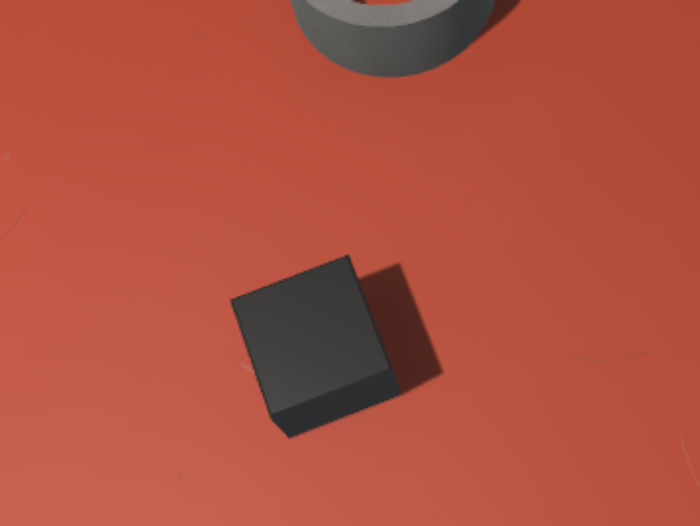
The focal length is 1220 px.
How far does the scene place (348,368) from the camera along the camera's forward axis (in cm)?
45.8

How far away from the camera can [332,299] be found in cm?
46.7

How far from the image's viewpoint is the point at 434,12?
499mm

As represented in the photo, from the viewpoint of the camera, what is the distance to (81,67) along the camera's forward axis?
0.56 meters

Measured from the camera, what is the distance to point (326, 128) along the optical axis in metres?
0.54

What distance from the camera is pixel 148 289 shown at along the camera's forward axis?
528 millimetres
